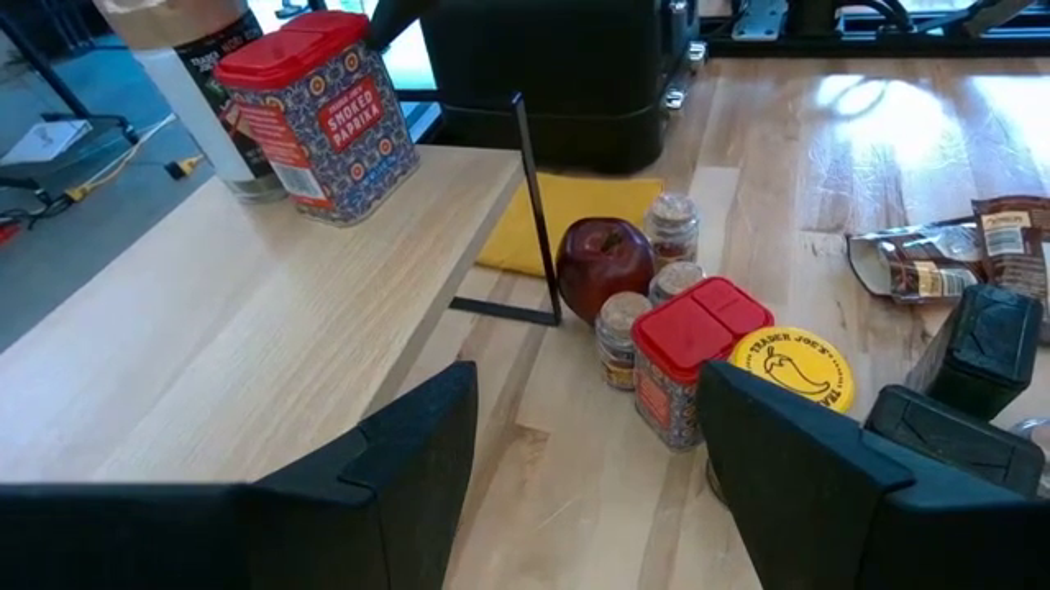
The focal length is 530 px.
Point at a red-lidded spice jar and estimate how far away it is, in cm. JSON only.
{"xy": [686, 333], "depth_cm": 27.2}
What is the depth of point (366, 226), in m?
0.266
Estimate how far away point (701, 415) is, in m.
0.105
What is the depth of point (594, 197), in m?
0.478
